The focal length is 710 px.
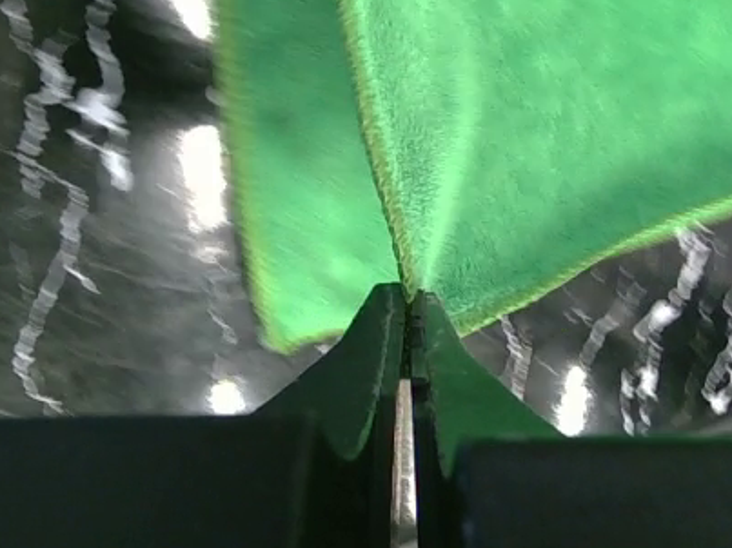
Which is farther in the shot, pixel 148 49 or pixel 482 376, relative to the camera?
pixel 148 49

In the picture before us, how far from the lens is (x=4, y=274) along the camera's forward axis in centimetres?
19.0

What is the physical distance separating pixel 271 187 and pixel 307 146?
1.6cm

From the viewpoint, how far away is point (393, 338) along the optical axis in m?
0.11

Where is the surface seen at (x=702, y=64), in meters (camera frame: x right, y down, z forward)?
(0.110, -0.069, 0.219)

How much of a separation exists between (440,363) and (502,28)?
0.12 meters

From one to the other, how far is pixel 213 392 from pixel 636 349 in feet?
0.62

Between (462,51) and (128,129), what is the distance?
9.0 centimetres

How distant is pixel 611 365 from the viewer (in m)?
0.32

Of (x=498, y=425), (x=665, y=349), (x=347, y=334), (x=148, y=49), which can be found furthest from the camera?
(x=665, y=349)

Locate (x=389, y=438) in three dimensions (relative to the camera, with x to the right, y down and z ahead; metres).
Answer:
(0.003, 0.018, 0.082)

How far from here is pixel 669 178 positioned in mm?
236

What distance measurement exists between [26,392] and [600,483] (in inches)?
8.19

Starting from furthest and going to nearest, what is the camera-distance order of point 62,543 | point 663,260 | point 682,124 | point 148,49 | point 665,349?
point 665,349 > point 663,260 > point 682,124 > point 148,49 > point 62,543

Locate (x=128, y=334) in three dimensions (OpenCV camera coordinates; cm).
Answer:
(-6.9, 1.7, 21.3)

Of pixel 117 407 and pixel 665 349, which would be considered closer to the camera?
pixel 117 407

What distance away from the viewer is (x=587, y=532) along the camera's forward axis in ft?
0.10

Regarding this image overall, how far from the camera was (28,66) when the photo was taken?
16.7 cm

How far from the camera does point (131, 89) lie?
179 mm

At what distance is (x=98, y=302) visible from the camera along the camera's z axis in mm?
204

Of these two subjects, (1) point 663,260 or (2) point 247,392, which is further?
(1) point 663,260

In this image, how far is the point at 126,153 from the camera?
186 mm

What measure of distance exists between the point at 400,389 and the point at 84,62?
0.12 meters
